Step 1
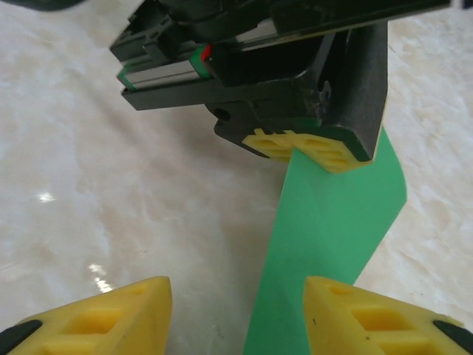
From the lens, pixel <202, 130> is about 17.9 cm away.
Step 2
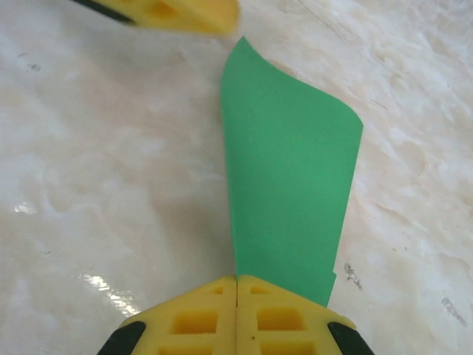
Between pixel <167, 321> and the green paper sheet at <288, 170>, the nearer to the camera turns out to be pixel <167, 321>.
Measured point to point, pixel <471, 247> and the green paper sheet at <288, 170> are 11.9 cm apart.
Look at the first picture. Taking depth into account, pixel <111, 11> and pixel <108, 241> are 16.5 cm apart.
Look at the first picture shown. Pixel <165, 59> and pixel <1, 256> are 10.6 cm apart.
